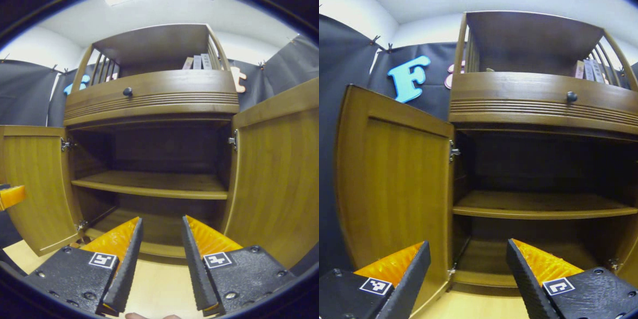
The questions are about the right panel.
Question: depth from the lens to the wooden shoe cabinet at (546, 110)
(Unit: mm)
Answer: 337 millimeters

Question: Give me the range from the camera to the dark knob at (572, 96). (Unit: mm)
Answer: 316 millimeters

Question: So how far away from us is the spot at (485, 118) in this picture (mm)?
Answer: 351 millimeters

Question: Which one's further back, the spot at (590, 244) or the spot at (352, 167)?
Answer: the spot at (590, 244)

